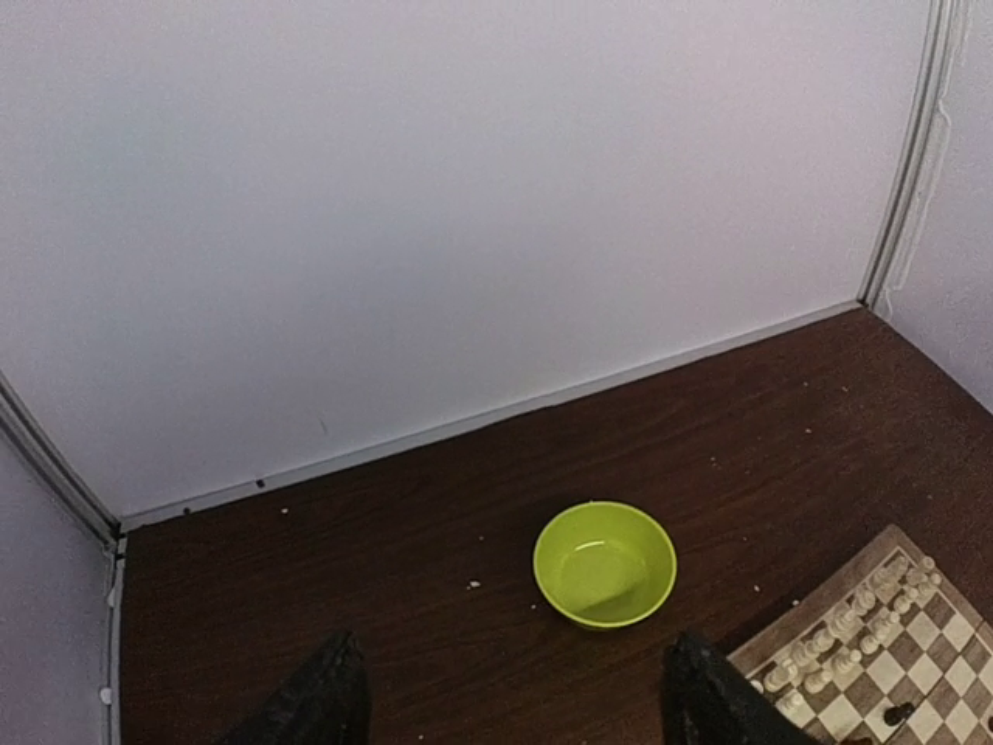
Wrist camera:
Measured left/right from the fingertips, the lime-green bowl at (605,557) sits 0.078 m right.
Looking through the camera, the lime-green bowl is about 0.430 m away.
